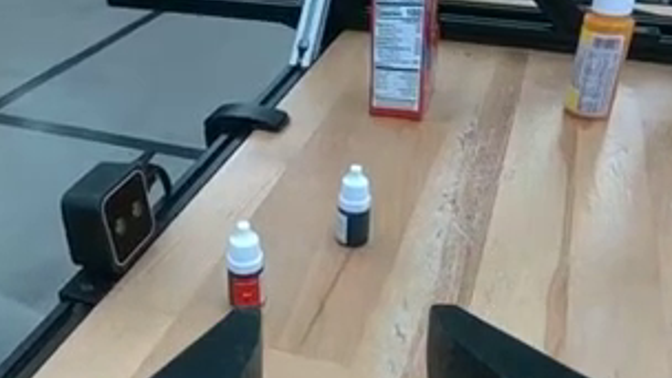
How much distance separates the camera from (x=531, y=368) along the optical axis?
3.27 inches

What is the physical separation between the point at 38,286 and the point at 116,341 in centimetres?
144.9

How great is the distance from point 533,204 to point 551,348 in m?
0.132

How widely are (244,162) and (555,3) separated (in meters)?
0.359

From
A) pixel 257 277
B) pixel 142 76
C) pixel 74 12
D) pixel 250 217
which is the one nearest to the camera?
pixel 257 277

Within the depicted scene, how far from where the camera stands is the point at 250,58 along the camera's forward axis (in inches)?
117.87

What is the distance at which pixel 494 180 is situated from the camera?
49.3 centimetres

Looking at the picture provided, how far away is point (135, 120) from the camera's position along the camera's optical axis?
2443mm

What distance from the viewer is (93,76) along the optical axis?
2.785 m

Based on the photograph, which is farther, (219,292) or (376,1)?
(376,1)

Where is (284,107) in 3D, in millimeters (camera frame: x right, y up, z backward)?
(-44, 67, -587)

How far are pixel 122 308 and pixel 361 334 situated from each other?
12.5 centimetres

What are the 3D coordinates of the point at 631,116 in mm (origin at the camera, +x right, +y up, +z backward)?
(230, 57, -583)

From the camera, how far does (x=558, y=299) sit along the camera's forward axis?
1.269ft

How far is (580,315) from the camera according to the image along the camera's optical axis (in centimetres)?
37.7

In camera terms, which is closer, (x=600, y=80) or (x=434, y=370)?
(x=434, y=370)

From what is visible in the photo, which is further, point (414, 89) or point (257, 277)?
point (414, 89)

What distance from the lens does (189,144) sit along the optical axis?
2308mm

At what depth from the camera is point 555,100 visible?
60.6cm

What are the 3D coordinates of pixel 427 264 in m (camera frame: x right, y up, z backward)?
(0.051, -0.043, -0.409)

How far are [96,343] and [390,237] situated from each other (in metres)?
0.181

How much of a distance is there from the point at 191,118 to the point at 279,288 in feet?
7.103

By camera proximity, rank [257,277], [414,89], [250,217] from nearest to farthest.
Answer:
[257,277] → [250,217] → [414,89]
